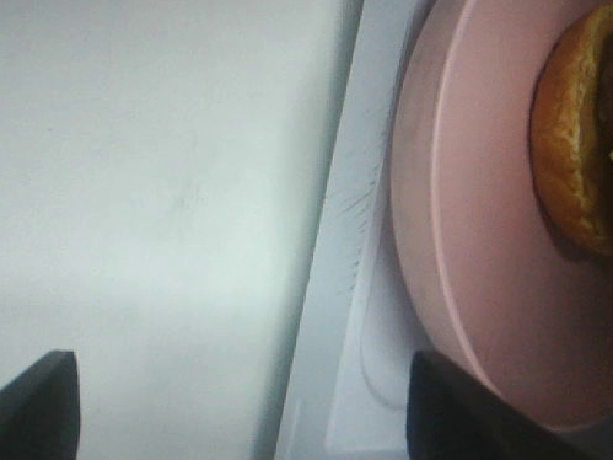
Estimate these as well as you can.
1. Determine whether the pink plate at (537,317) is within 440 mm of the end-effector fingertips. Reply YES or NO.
YES
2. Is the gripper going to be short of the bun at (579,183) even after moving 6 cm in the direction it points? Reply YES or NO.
YES
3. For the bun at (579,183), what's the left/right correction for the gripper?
13.7 cm right, more or less.
